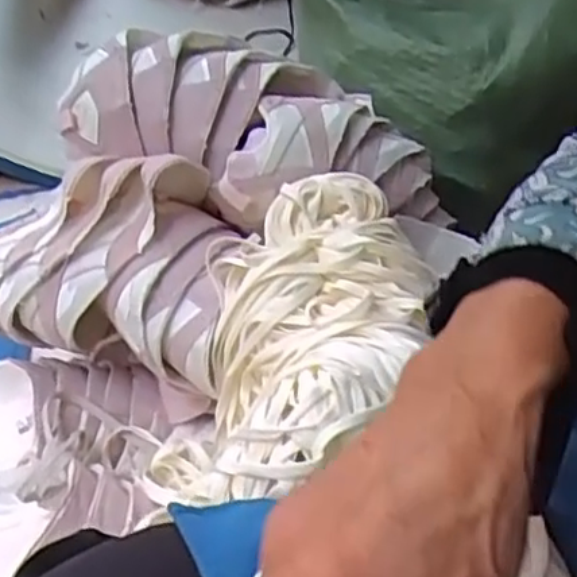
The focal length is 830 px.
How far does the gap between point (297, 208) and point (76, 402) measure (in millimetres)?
271

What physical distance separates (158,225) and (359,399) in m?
0.264

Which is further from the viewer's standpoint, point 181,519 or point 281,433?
point 281,433

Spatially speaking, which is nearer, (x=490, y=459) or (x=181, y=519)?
(x=490, y=459)

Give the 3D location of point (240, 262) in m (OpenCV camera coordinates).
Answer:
(-0.038, -0.021, 0.656)

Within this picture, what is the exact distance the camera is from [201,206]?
29.90 inches

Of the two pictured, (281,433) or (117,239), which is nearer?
(281,433)

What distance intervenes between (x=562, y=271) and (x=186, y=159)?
0.460m

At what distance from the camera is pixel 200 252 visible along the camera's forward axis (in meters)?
0.679

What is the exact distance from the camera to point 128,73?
0.734 meters

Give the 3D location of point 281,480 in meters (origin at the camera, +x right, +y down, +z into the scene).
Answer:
(-0.004, 0.112, 0.490)

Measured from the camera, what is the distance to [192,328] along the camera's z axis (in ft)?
2.168

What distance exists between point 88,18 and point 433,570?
1.563 metres

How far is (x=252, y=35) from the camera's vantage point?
151.9 centimetres

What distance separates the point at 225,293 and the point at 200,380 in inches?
3.03

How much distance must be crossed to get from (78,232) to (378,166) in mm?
269

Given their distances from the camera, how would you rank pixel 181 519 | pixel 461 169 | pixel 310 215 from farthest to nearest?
1. pixel 461 169
2. pixel 310 215
3. pixel 181 519

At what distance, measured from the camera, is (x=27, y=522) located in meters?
0.687

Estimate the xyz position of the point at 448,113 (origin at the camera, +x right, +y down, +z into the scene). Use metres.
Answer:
(0.171, -0.187, 0.881)

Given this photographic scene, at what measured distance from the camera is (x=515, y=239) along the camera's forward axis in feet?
1.025

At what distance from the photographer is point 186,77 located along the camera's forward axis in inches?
29.03

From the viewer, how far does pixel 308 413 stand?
0.499 m

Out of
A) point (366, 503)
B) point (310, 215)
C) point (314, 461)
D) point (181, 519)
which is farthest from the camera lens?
point (310, 215)
